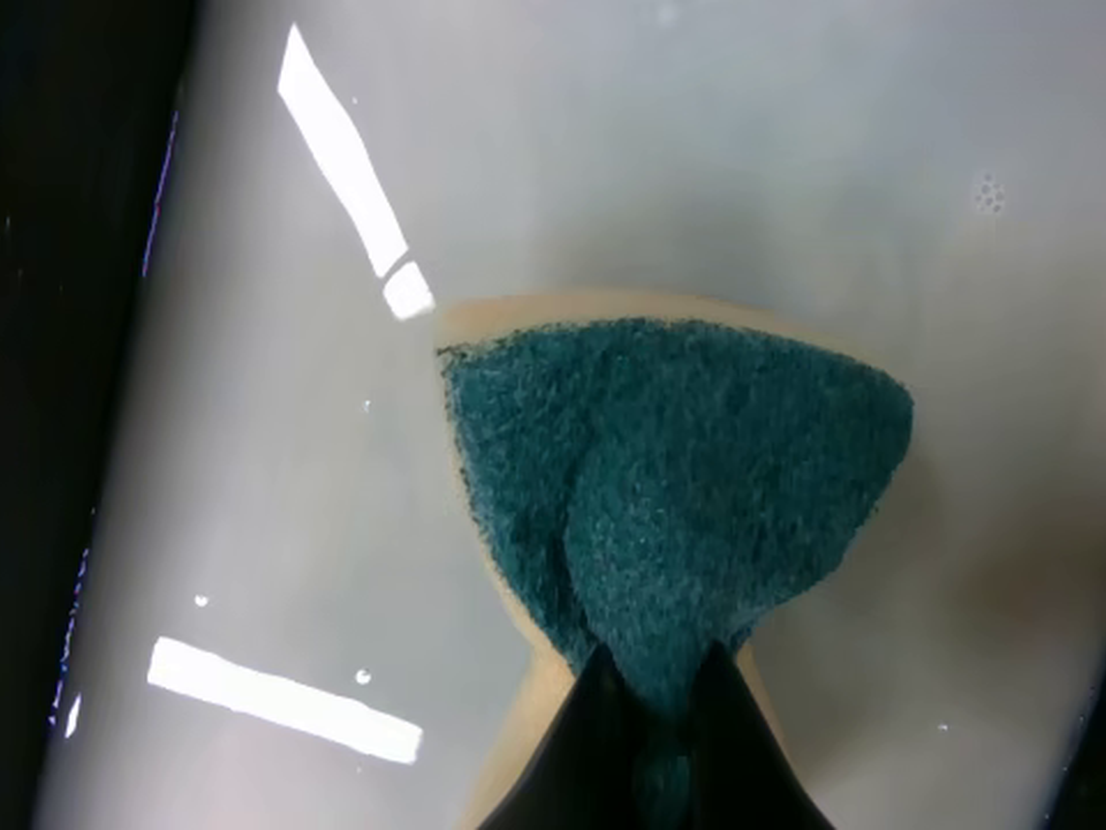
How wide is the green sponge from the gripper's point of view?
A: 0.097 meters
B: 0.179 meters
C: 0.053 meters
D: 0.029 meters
C: 0.053 meters
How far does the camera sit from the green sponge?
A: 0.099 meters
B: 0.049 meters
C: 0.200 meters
A: 0.099 meters
